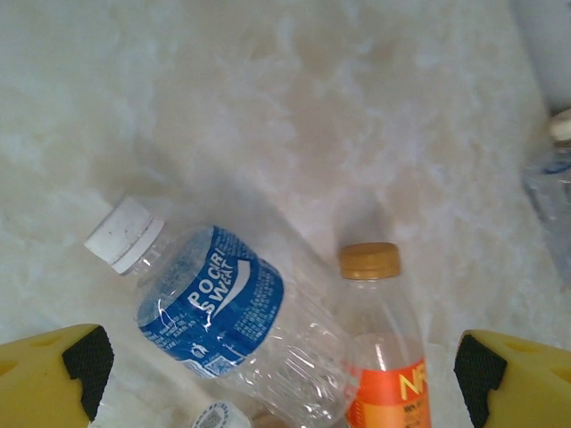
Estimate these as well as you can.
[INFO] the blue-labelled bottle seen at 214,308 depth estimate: 0.153 meters
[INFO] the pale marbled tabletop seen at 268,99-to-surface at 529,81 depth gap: 0.116 meters
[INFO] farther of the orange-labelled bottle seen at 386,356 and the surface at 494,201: the surface at 494,201
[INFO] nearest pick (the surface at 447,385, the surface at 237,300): the surface at 237,300
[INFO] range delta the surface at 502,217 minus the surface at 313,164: 0.099 meters
